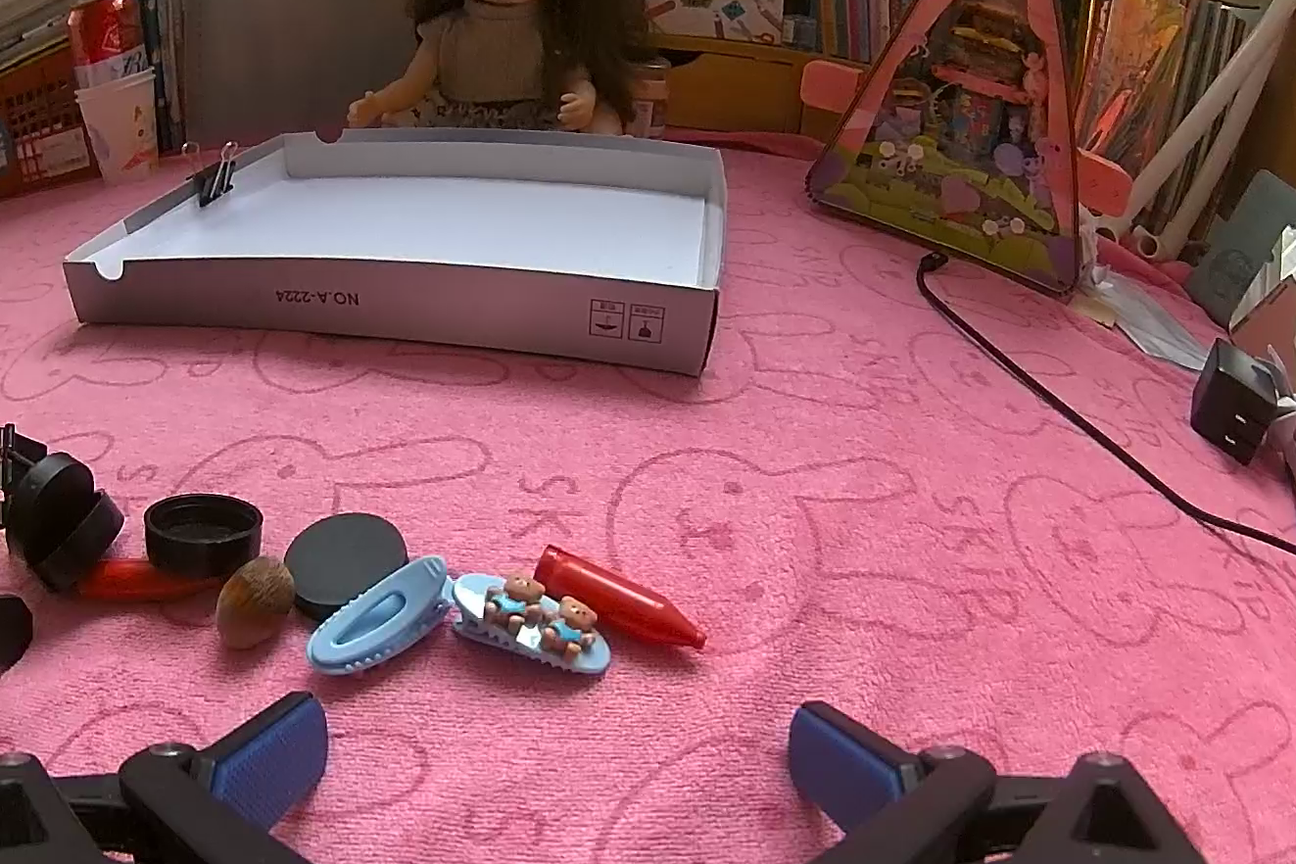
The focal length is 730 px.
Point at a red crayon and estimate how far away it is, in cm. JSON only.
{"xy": [623, 604], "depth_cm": 17.2}
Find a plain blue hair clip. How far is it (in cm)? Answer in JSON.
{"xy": [406, 604], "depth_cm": 16.7}
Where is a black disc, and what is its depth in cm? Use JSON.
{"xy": [340, 556], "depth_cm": 18.4}
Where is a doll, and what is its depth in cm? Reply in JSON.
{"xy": [525, 17], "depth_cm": 43.2}
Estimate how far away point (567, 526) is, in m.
0.204
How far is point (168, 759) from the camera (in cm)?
8.4
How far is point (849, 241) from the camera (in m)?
0.387
